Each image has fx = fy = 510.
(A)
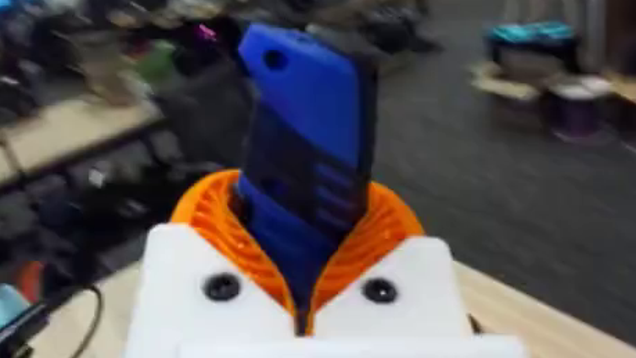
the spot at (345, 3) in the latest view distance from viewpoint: 13 feet
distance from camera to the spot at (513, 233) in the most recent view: 7 feet
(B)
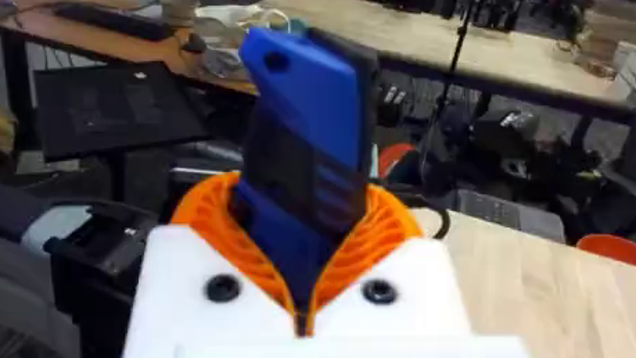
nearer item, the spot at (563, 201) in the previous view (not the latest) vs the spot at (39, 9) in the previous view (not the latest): the spot at (563, 201) in the previous view (not the latest)
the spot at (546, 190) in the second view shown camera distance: 7 feet
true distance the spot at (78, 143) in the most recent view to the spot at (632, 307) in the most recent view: 3 feet
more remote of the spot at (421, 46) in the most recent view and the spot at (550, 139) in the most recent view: the spot at (550, 139) in the most recent view
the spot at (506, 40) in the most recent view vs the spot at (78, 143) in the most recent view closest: the spot at (78, 143) in the most recent view
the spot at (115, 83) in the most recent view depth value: 3 feet
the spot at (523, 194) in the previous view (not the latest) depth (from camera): 8 feet
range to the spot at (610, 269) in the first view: 6 feet
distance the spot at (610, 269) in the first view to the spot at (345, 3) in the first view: 10 feet
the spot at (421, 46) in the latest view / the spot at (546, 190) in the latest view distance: 3 feet
